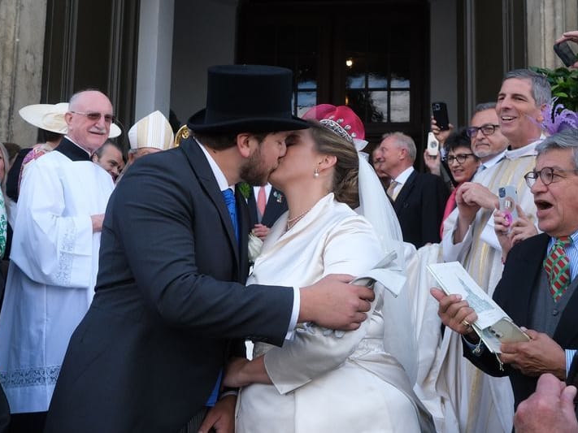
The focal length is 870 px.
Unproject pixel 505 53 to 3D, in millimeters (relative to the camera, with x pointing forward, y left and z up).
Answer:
(7229, -1792, 1354)

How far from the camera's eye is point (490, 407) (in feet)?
16.1

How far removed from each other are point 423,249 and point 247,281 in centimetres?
295

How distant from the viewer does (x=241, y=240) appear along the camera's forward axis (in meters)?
2.96

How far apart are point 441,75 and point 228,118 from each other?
9.17m

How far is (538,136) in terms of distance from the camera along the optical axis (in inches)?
203

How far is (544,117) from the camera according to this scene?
4.22 m

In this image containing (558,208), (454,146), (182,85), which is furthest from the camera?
(182,85)

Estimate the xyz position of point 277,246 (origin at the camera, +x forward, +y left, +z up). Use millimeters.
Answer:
(3024, 39, -104)

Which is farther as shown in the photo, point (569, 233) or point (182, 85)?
point (182, 85)

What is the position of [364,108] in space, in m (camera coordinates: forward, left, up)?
(12.07, -1.04, 1.49)

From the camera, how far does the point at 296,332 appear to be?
2.75 m

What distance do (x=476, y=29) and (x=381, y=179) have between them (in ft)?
5.31

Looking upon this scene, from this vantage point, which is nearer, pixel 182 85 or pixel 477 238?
pixel 477 238

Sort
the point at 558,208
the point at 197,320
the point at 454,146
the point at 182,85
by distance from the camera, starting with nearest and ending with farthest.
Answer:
the point at 197,320
the point at 558,208
the point at 454,146
the point at 182,85

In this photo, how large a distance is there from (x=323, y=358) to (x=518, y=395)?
973 millimetres

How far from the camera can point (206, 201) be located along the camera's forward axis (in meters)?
2.75

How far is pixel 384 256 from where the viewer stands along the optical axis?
2.80 meters

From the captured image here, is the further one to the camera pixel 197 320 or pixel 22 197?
pixel 22 197

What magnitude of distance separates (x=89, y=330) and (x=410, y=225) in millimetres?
4655

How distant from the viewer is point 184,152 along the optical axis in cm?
284

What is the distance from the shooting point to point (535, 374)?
3.05 metres

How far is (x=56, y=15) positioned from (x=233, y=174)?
5.11 m
